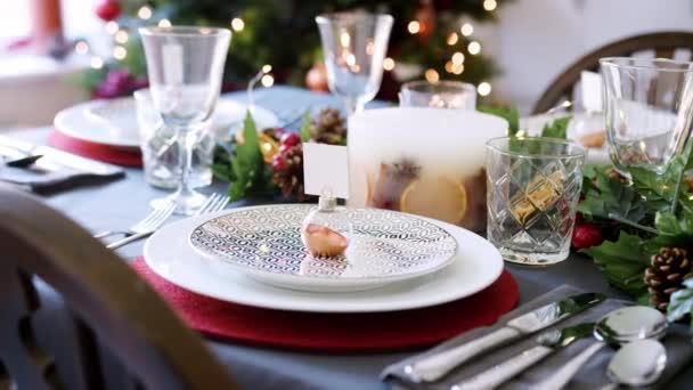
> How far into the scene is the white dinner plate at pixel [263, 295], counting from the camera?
Maybe 1040 mm.
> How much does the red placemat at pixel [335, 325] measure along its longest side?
It measures roughly 282 mm.
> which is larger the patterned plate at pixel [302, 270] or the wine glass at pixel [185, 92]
I'd go with the patterned plate.
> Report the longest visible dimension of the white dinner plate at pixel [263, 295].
Best guess, 270 mm.
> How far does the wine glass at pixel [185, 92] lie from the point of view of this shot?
Depth: 1372 mm.
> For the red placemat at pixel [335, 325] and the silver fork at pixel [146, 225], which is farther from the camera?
The silver fork lies farther out.
